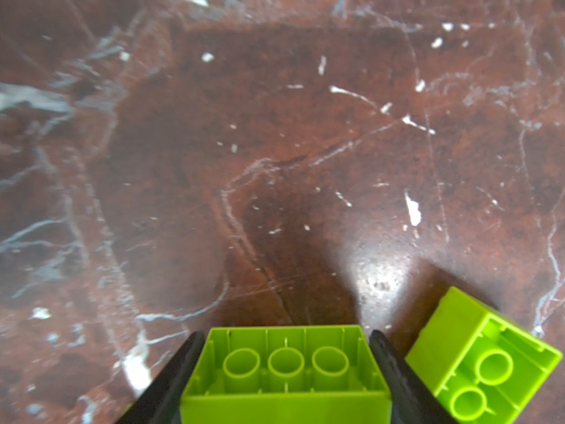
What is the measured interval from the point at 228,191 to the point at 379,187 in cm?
6.1

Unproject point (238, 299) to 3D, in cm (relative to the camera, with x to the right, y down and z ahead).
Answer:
(-1.9, 3.6, 10.4)

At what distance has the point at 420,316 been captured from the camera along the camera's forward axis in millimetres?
104

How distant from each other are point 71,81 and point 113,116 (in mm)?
19

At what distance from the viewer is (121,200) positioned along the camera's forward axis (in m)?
0.099

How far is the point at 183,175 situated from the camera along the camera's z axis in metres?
0.096

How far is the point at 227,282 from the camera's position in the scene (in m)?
0.103

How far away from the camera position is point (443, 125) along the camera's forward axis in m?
0.091

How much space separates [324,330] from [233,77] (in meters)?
0.096

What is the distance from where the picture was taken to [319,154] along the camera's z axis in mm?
94

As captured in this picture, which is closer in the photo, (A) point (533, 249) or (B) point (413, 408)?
(B) point (413, 408)

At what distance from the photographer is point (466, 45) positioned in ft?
0.283

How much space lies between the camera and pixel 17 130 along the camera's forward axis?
95mm

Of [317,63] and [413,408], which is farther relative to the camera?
[317,63]

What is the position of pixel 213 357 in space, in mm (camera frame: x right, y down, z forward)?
(-26, 51, 91)

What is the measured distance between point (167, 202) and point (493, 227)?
13.5cm
